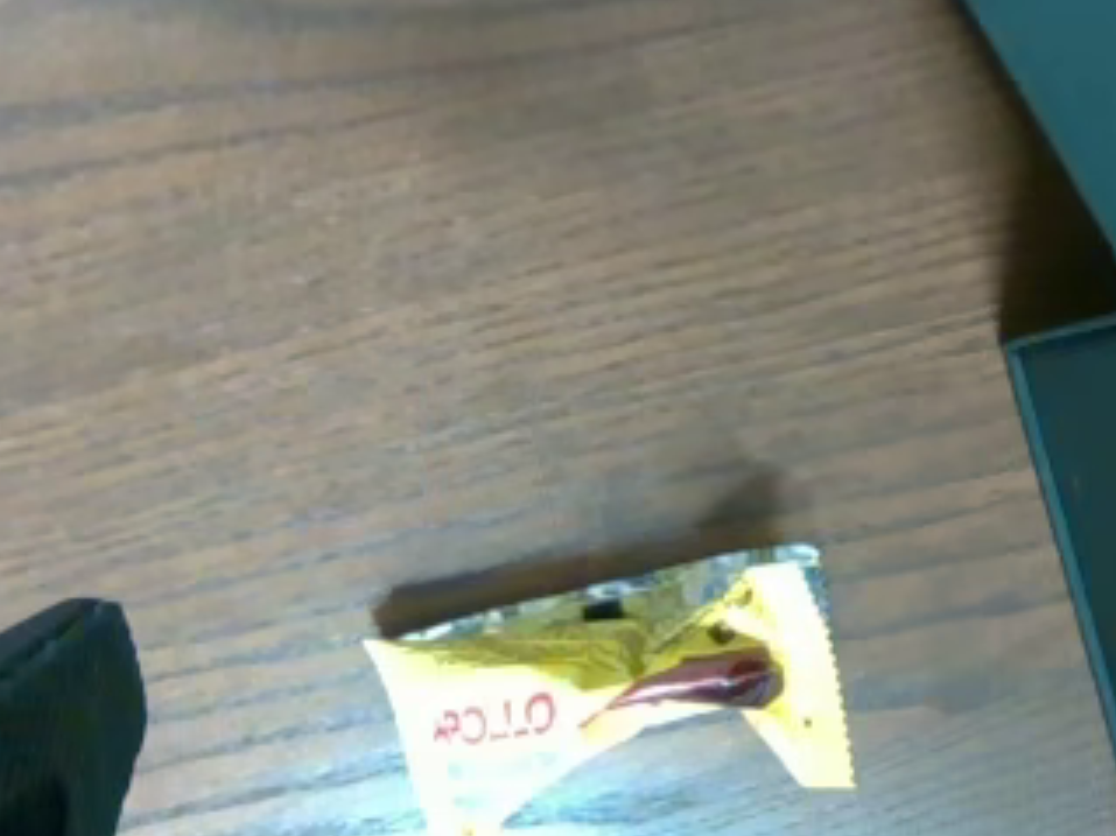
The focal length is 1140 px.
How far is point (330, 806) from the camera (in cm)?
27.9
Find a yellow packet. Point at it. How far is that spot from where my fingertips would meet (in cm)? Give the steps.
Where the fingertips would meet: pixel (638, 665), depth ≈ 9.5 cm
Yellow packet: pixel (530, 683), depth ≈ 25.1 cm
Forward = object depth - fingertip depth = 25.1 - 9.5 = 15.6 cm
Right of the fingertips ≈ -2.6 cm
Down from the fingertips ≈ 5.9 cm
Total distance = sqrt(forward^2 + right^2 + down^2) = sqrt(15.6^2 + (-2.6)^2 + 5.9^2) = 16.9 cm
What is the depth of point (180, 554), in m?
0.286
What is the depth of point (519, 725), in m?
0.251
